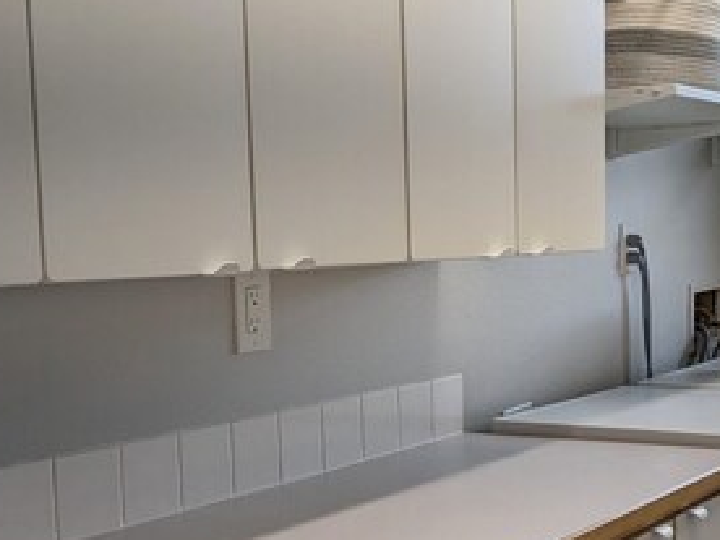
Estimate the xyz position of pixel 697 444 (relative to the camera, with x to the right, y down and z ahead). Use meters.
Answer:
(0.59, 0.30, 2.27)

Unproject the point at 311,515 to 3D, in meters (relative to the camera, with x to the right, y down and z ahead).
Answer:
(-0.07, 0.34, 1.83)

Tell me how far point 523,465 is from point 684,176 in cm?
159

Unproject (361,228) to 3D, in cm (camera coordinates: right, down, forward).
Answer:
(0, -5, 175)

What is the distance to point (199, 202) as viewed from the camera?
4.91 ft

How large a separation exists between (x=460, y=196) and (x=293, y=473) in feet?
1.72

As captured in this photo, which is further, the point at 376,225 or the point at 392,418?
the point at 392,418

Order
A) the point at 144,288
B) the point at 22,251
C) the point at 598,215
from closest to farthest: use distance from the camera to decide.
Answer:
the point at 22,251
the point at 144,288
the point at 598,215

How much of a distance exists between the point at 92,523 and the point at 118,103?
0.62 m

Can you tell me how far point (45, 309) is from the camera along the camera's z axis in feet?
5.66

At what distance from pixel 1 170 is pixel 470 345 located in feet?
4.72

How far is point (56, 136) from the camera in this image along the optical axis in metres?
1.33

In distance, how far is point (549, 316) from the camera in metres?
2.85

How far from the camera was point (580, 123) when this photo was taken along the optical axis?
224 cm

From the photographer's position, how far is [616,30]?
251cm

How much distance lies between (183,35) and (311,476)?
89 centimetres

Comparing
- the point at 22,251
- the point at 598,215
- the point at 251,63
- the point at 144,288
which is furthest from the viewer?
the point at 598,215

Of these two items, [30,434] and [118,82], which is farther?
[30,434]

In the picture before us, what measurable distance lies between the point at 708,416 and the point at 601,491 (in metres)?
0.65

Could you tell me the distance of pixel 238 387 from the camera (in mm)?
2024

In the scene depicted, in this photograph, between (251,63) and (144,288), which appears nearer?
(251,63)

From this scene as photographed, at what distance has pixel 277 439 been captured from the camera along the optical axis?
2.08m

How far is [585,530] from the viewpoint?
1.69 meters
